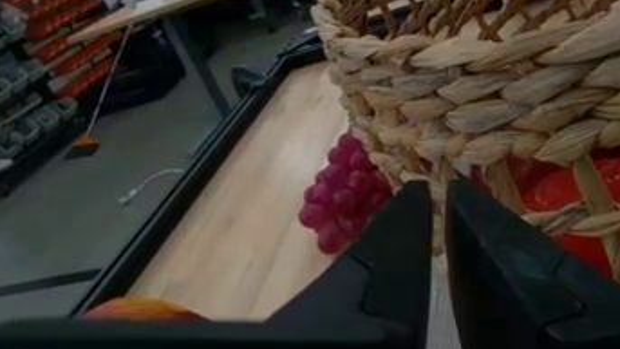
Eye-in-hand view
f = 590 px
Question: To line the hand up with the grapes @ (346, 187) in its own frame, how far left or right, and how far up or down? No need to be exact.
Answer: 5 cm left / 13 cm down.

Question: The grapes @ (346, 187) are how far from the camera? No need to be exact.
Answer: 41 cm.

